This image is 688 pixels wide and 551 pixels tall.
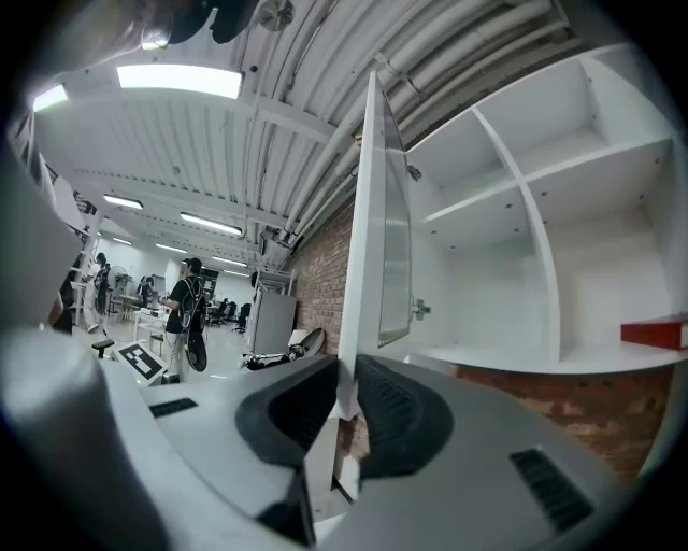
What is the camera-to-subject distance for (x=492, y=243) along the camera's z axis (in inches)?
15.48

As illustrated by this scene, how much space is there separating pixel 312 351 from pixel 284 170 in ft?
6.569

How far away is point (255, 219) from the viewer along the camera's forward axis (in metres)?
2.472

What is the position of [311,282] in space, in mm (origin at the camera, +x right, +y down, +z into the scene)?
(-455, 102, 2013)

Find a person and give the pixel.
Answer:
(188, 312)

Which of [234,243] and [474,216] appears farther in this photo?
[234,243]

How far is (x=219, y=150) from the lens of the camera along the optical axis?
133.3 centimetres

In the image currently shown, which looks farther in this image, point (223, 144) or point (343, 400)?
point (223, 144)

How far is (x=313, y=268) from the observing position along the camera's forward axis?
6.703ft

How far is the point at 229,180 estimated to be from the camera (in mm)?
1825

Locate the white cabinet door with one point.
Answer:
(372, 203)

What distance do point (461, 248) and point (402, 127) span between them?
37.59 inches

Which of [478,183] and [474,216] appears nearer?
[474,216]

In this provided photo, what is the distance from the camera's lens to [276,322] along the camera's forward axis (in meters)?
2.012

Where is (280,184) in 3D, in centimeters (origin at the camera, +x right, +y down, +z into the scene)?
(-91.3, -121.6, 195.1)

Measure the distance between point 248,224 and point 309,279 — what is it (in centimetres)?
201.2

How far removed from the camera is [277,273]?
2.767 metres

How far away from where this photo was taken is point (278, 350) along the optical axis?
194.7cm

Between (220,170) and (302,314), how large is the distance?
2255 mm
